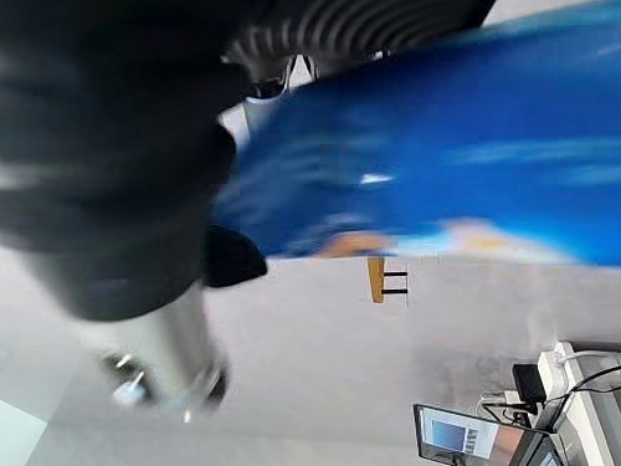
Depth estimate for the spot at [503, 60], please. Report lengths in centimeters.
7.0
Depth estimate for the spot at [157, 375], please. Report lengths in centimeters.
16.0
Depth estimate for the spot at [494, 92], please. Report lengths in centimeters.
8.4
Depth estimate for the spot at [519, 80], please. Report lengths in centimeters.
7.3
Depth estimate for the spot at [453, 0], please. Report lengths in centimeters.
7.6
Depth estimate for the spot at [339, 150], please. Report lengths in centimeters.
11.9
